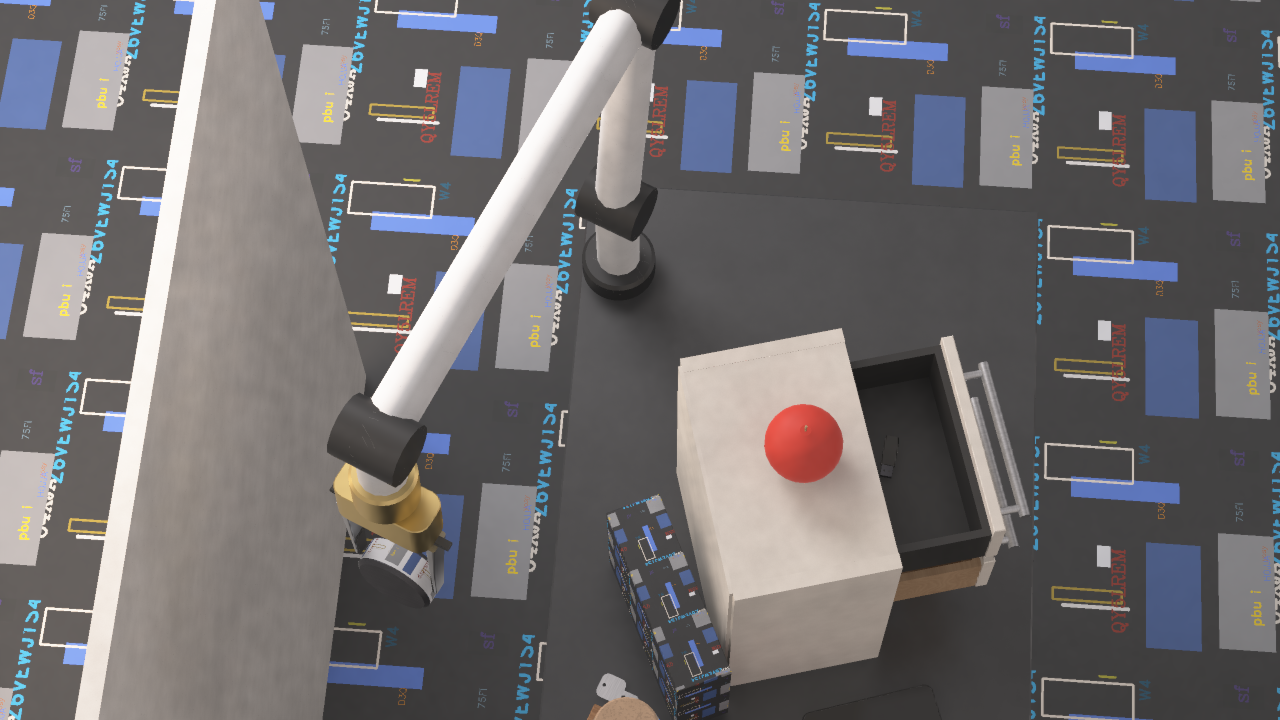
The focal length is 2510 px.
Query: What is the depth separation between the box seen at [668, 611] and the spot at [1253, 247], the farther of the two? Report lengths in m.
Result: About 1.07 m.
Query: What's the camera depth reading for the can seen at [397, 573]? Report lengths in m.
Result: About 2.53 m.
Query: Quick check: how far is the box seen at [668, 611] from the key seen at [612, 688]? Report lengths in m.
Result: About 0.17 m.
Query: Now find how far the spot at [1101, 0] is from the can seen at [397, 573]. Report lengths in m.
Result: About 1.73 m.
